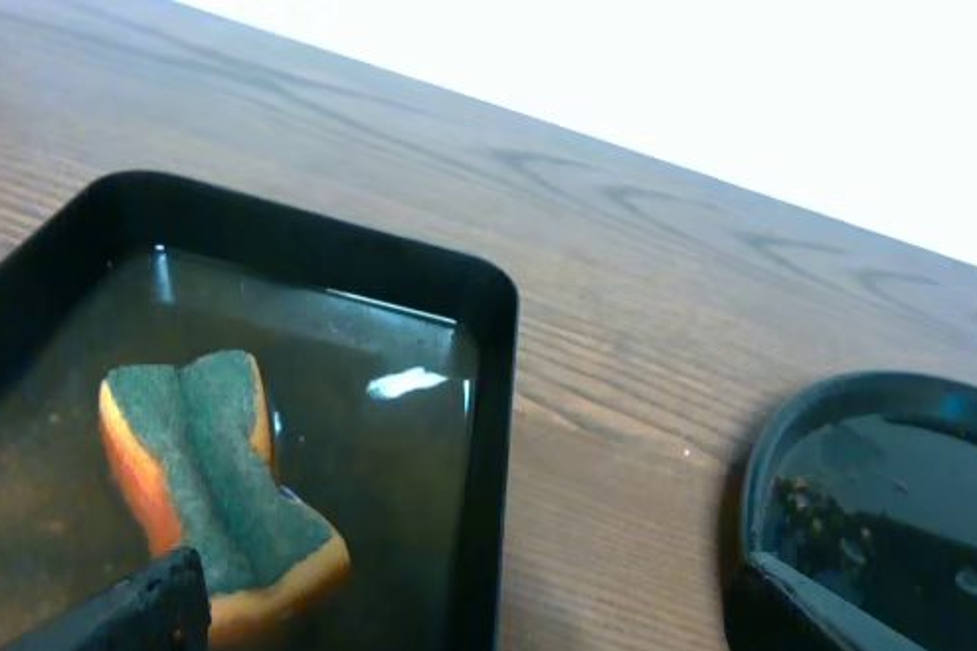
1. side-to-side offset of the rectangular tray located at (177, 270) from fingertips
Left by 137 mm.
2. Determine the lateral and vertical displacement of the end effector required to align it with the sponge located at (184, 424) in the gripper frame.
Left by 92 mm, down by 39 mm.
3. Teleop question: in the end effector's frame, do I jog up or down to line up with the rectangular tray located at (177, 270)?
Down.
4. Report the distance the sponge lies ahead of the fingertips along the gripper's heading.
Around 106 mm.
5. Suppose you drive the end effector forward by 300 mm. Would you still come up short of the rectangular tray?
No.
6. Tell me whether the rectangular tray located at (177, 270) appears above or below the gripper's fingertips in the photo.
Above.
